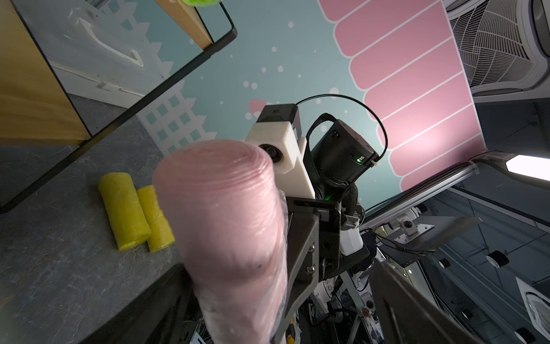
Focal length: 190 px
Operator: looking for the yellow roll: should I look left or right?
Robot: left
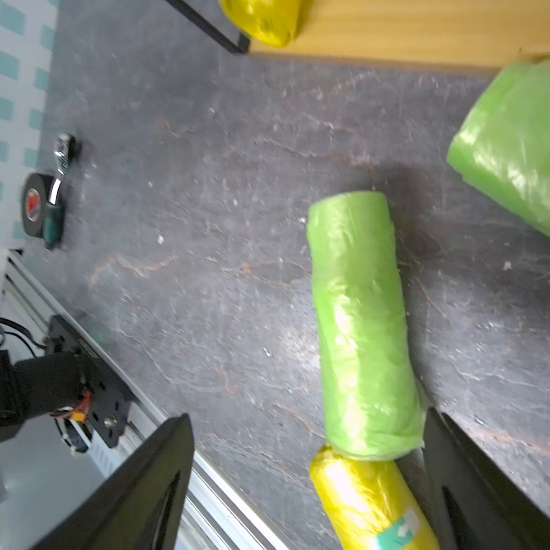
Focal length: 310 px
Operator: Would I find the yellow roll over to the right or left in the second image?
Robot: right
